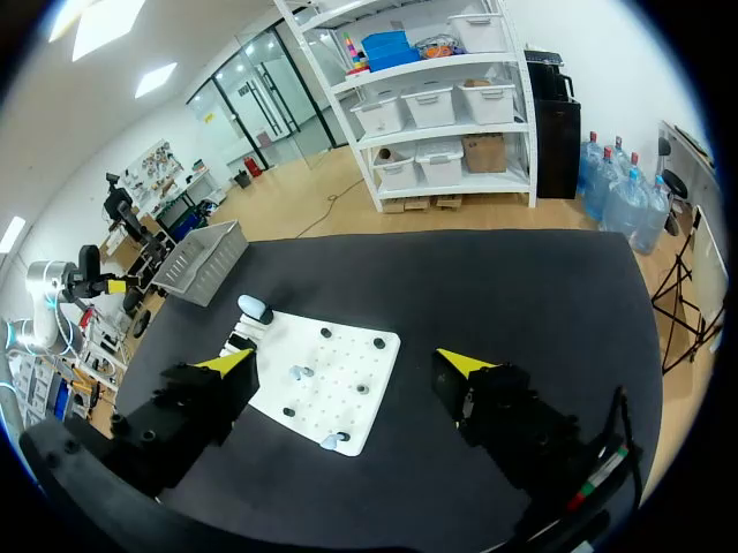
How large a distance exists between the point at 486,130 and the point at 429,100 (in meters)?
0.353

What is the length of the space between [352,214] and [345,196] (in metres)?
0.371

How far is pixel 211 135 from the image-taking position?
3537mm

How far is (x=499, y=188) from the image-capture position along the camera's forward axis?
1300 millimetres

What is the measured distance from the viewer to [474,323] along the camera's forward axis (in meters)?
0.263

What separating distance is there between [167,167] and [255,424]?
4.438 m

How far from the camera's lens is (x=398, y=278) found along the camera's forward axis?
14.00 inches

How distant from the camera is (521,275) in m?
0.272

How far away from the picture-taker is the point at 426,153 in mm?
1406

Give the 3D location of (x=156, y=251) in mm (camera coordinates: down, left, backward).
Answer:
(-163, 1868, -1741)

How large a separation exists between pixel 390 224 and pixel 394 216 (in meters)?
0.090

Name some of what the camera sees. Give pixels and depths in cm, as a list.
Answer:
- board (329, 399): 26.1 cm

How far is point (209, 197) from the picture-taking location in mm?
3573

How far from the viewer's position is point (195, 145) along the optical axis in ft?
10.978

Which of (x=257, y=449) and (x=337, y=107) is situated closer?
(x=257, y=449)

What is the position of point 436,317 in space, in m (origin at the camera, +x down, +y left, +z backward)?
(0.061, -0.103, -0.289)

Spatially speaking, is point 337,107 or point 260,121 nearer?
point 337,107

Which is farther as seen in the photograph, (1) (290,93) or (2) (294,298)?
(1) (290,93)
